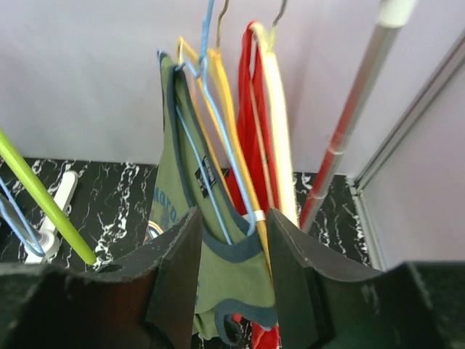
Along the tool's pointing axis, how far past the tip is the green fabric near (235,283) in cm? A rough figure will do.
2cm
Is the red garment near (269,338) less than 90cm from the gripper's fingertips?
yes
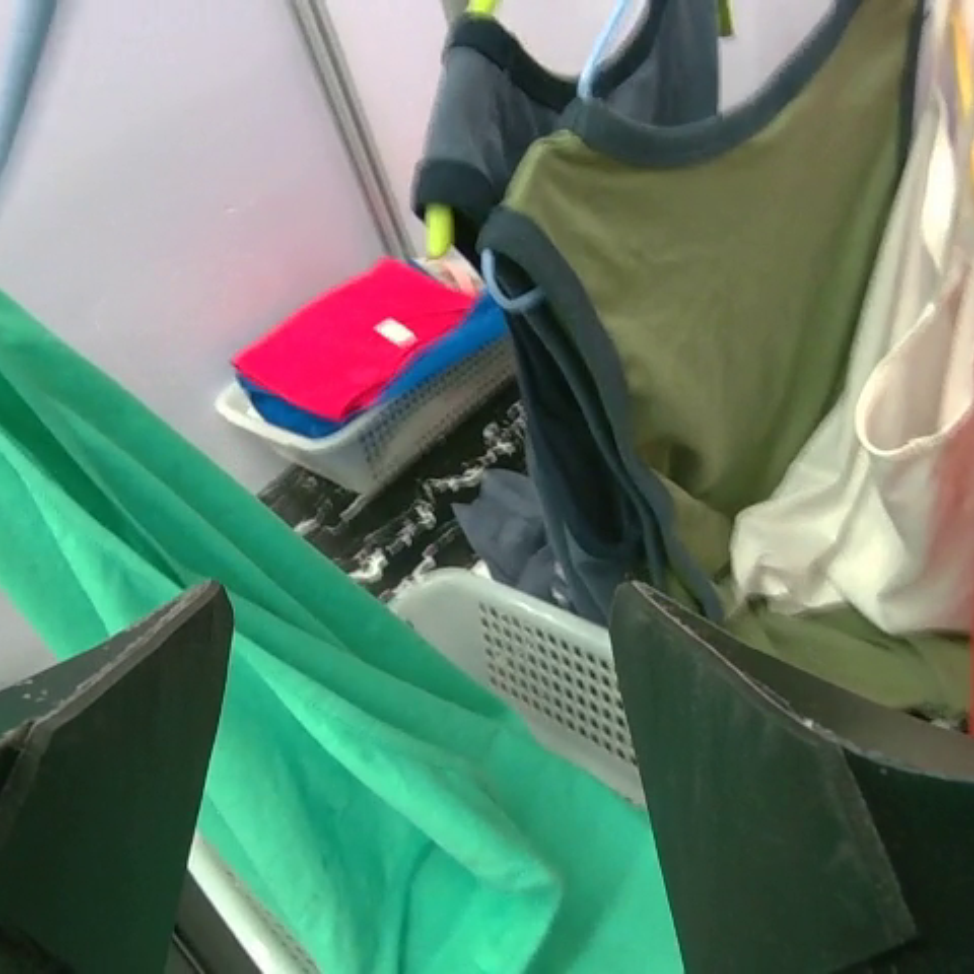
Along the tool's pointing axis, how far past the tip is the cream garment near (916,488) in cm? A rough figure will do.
15cm
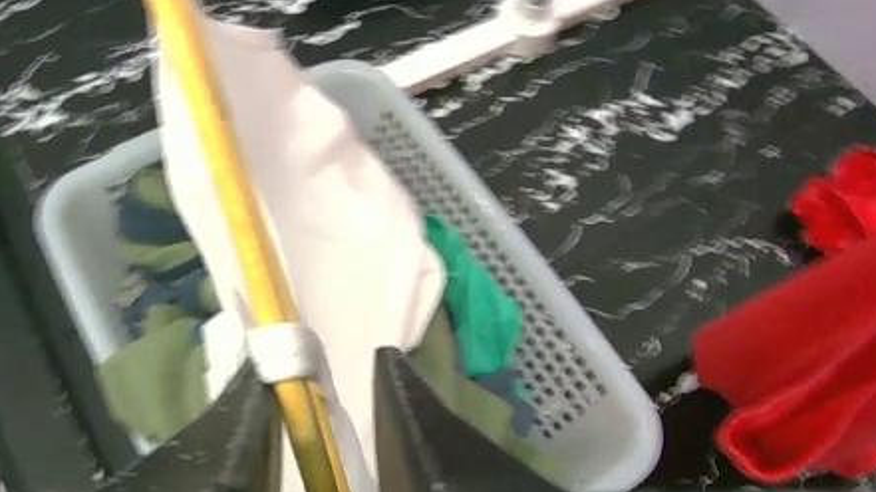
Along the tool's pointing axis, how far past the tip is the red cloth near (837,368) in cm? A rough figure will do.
12cm
